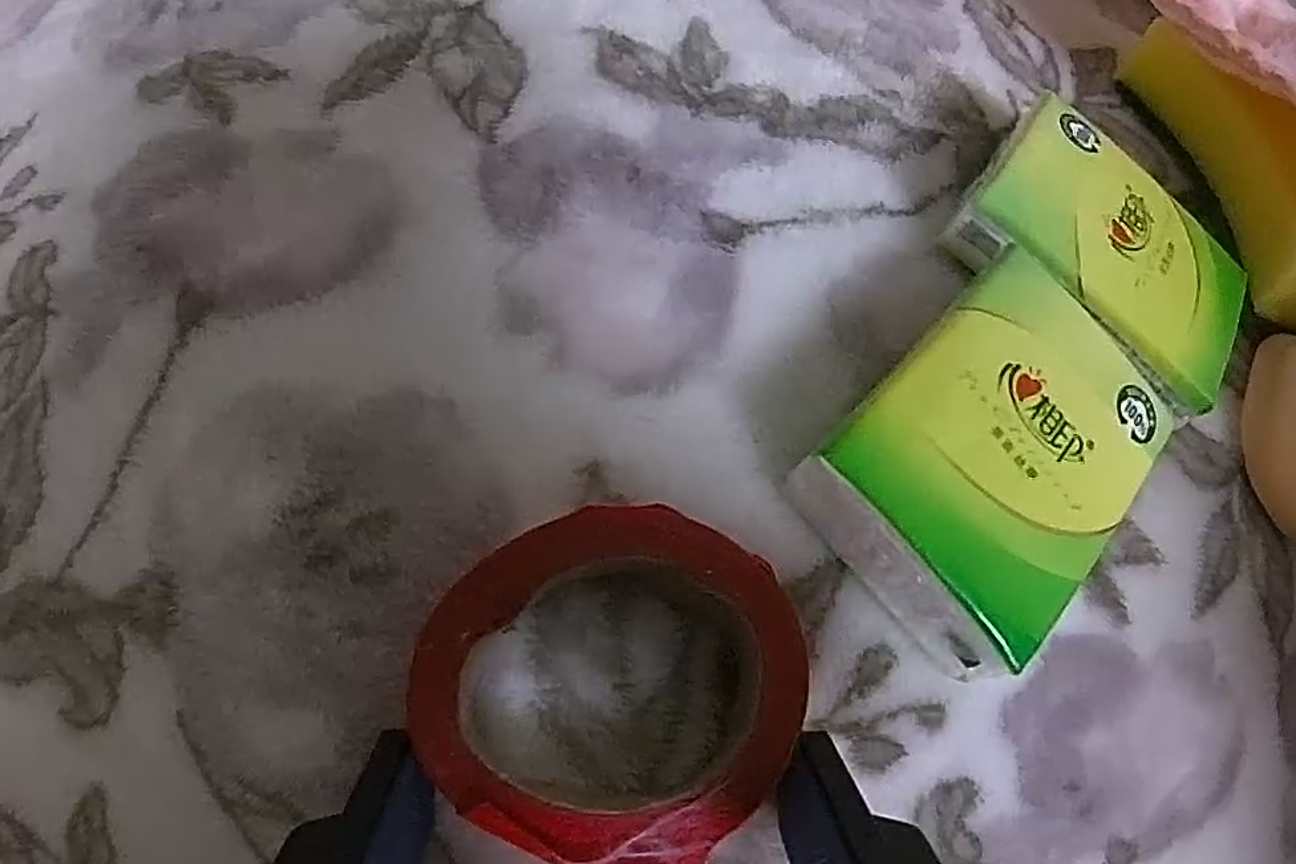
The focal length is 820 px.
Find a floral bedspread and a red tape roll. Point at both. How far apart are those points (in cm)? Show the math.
Floral bedspread: at (413, 100), depth ≈ 15.2 cm
Red tape roll: at (671, 836), depth ≈ 10.8 cm
Difference in the image plane ≈ 14.4 cm
Depth difference = 15.2 - 10.8 = 4.4 cm
Total distance = √(difference in the image plane² + depth difference²) = √(14.4² + 4.4²) = 15.1 cm
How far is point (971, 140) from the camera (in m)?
0.16
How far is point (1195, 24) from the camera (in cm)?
12.5
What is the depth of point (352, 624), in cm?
12.8
